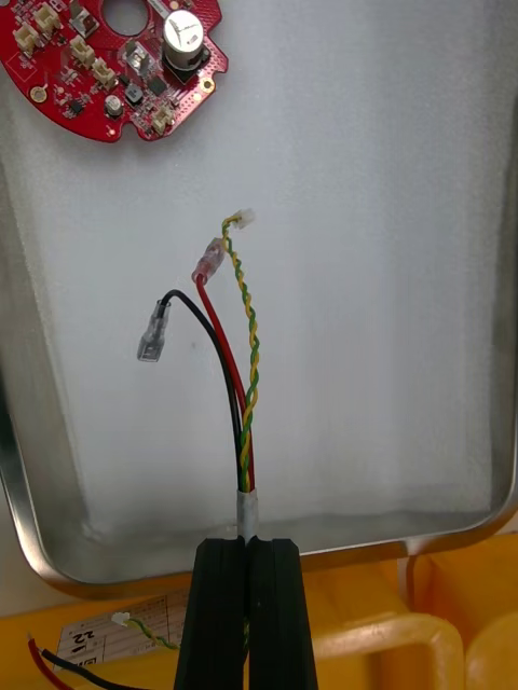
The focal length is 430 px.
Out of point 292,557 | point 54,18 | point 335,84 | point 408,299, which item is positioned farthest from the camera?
point 408,299

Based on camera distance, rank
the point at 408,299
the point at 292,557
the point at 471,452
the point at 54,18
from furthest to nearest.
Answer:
the point at 471,452
the point at 408,299
the point at 54,18
the point at 292,557

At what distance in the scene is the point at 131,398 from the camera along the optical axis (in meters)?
0.217

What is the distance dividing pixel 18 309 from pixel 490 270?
23.1 cm

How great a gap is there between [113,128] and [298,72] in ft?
0.284

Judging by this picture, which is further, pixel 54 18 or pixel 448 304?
pixel 448 304

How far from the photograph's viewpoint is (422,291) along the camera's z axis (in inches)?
8.62

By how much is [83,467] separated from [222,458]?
72mm

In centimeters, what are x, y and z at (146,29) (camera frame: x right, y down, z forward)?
(-4.3, -13.2, 17.6)

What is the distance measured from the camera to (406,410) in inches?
9.12

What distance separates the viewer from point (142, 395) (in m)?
0.217

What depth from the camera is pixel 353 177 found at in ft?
0.667

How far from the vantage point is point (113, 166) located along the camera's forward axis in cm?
19.2

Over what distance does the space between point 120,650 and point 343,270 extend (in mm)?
213

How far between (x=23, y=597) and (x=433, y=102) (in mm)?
337

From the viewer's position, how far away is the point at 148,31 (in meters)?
0.176

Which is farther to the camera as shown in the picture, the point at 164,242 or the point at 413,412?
the point at 413,412

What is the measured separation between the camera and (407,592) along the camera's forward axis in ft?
0.851

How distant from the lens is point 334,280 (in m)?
0.213

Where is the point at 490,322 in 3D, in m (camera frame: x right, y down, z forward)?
(0.125, -0.011, 0.220)

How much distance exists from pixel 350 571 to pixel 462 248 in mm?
183

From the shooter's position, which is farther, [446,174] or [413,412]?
[413,412]

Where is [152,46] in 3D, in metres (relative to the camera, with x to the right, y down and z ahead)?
(-0.041, -0.125, 0.176)
